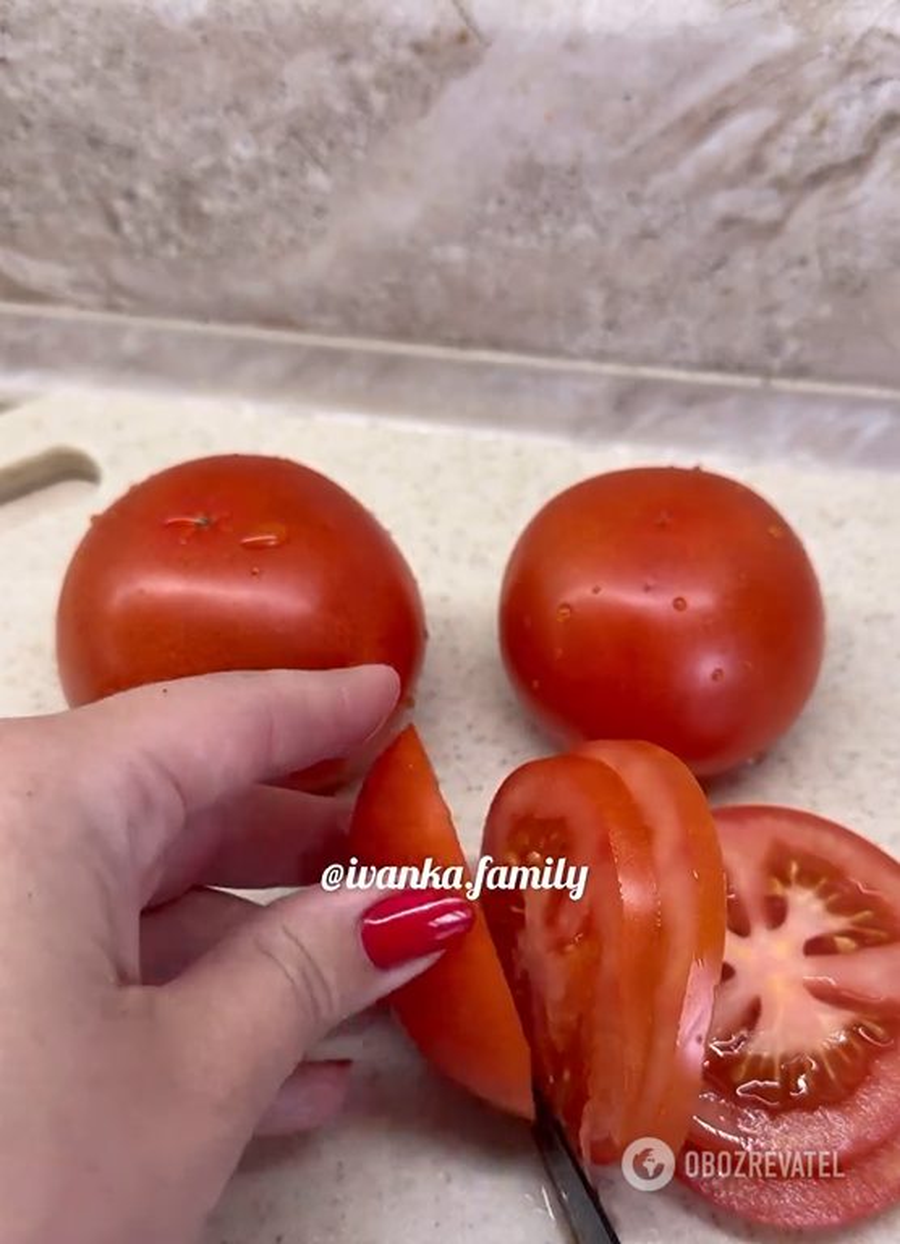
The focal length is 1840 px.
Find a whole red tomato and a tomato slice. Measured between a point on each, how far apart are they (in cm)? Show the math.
Whole red tomato: pixel (235, 587), depth ≈ 36.3 cm
Tomato slice: pixel (580, 940), depth ≈ 31.2 cm
Difference in the image plane ≈ 8.9 cm
Depth difference = 36.3 - 31.2 = 5.1 cm
Distance = √(difference in the image plane² + depth difference²) = √(8.9² + 5.1²) = 10.3 cm
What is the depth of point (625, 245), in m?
0.437
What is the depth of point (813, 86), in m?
0.401
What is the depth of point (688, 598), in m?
0.368
